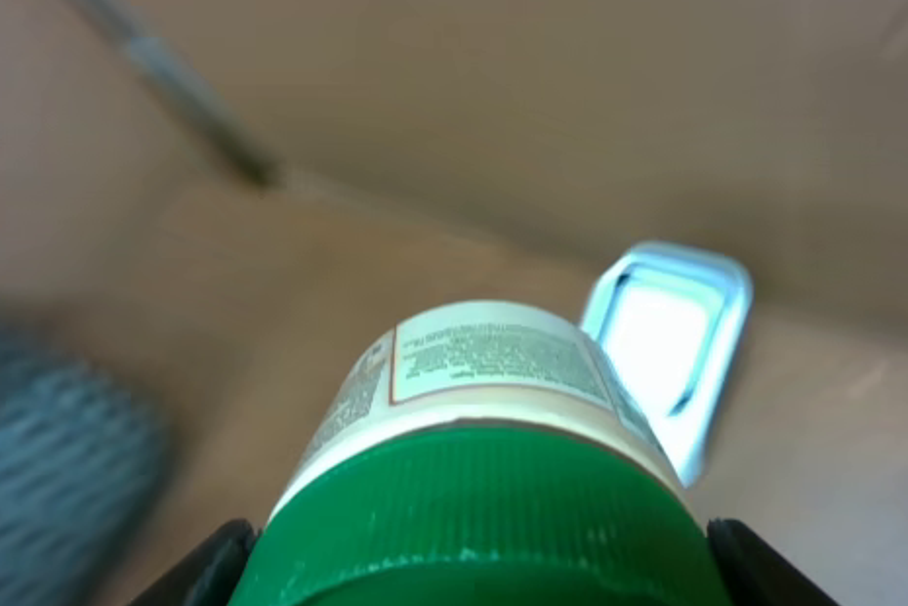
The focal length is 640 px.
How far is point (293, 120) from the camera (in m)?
0.65
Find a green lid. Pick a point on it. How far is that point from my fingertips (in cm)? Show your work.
Where the fingertips would meet: at (498, 556), depth: about 9.5 cm
Green lid: at (487, 552), depth: about 6.2 cm
Forward = object depth - fingertip depth = 6.2 - 9.5 = -3.3 cm
Right of the fingertips: about -0.1 cm
Down from the fingertips: about -1.2 cm
Straight-line distance = sqrt(forward^2 + right^2 + down^2) = sqrt((-3.3)^2 + (-0.1)^2 + (-1.2)^2) = 3.5 cm
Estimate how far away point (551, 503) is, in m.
0.07
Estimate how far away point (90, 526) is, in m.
0.48
